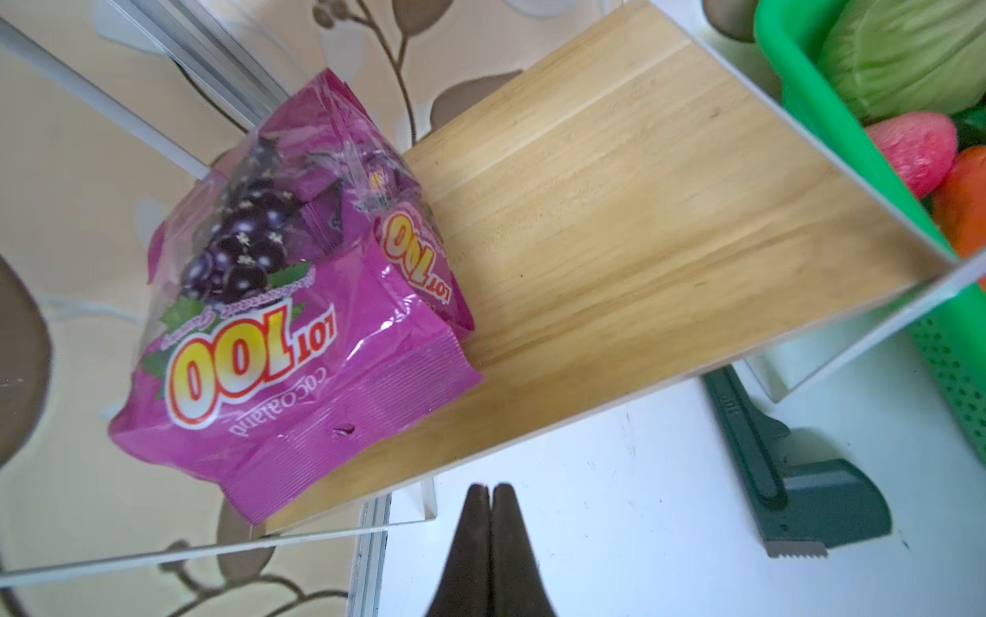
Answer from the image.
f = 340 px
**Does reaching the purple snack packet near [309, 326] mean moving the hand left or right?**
left

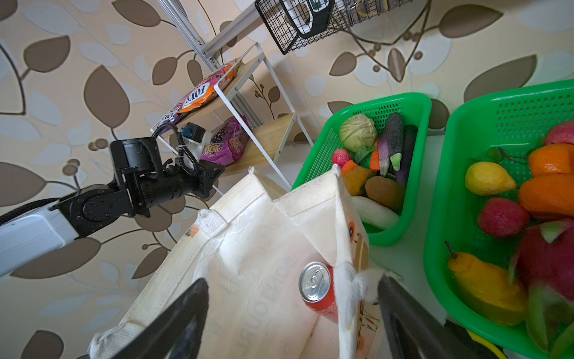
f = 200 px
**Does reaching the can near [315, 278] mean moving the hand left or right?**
right

